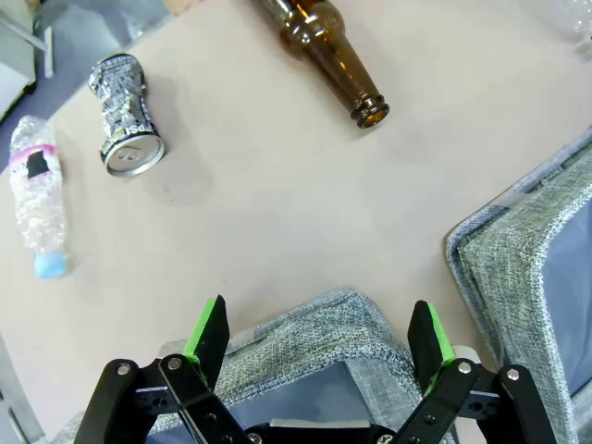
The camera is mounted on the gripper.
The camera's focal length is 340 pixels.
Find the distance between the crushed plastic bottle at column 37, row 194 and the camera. 26.7 centimetres.
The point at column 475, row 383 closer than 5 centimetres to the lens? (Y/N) N.
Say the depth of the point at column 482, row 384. 8.6 centimetres.
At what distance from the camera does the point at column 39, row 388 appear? 26.7 centimetres.
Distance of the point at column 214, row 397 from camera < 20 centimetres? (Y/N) Y.
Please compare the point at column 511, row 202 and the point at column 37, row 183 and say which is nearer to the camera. The point at column 511, row 202.
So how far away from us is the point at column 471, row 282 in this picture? 20.6 centimetres.
